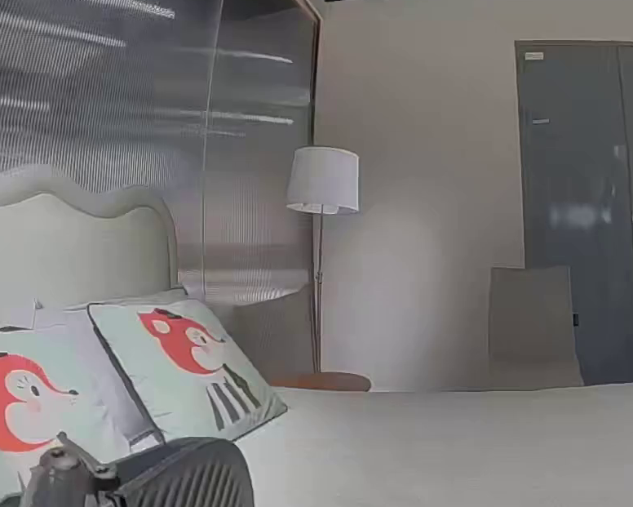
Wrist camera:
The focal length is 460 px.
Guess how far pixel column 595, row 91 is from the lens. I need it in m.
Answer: ~2.5 metres
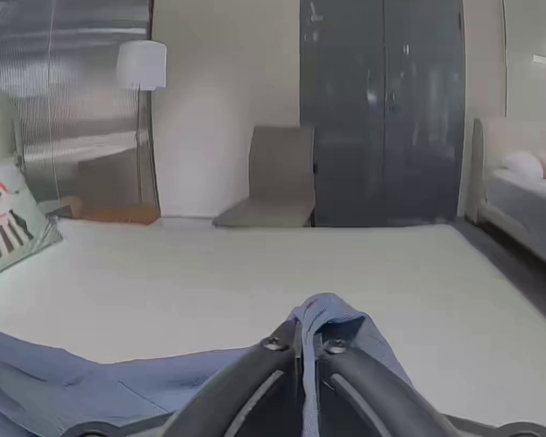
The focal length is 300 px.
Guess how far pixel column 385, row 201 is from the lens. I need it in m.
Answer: ~2.5 metres
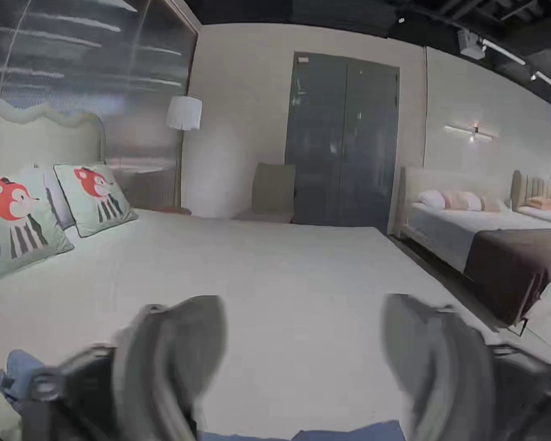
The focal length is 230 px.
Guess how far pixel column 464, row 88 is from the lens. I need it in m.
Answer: ~2.3 metres
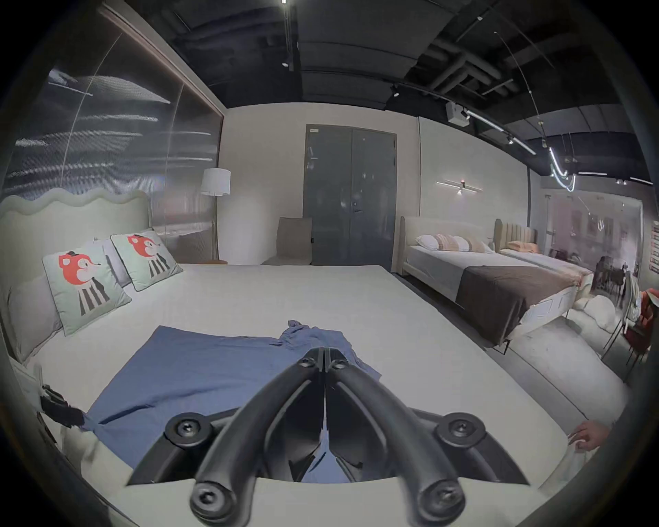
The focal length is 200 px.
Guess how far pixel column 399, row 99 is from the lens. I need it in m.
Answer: ~2.5 metres
